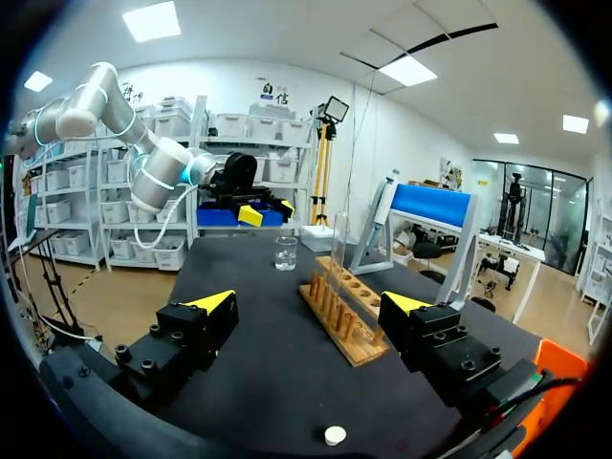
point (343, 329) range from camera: 0.31 m
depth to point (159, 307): 1.18 m
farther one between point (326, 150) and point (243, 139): point (326, 150)
